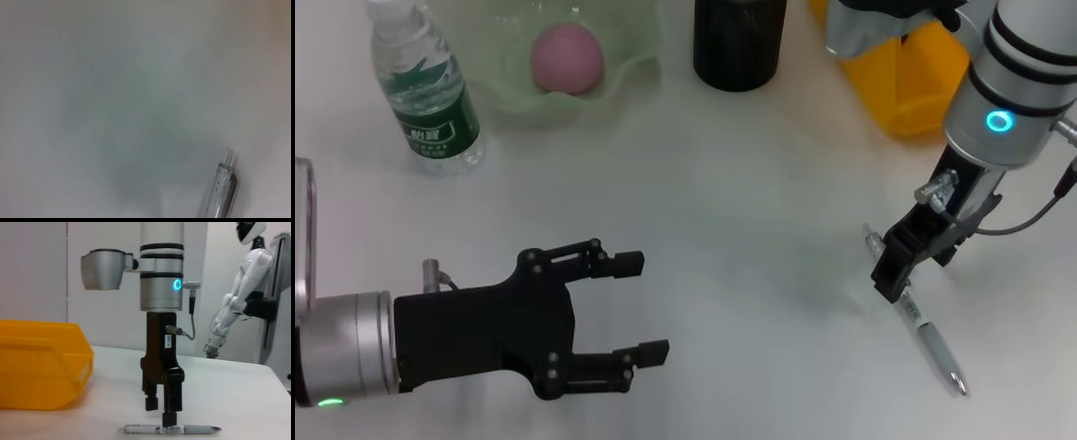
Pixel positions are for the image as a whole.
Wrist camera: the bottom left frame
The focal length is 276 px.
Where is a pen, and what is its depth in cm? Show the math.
Location: (172, 429)
Opposite edges: (119, 429), (220, 429)
Size in pixels = 220 − 119 = 101 px
Actual size ≈ 14.8 cm
Distance from the camera = focal length × actual size / size in pixels = 276 × 14.8 / 101 = 40.4 cm
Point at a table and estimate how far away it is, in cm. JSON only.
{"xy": [236, 403], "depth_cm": 50.8}
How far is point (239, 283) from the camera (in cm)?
204.4
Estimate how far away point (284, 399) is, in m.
0.54
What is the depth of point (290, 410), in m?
0.49
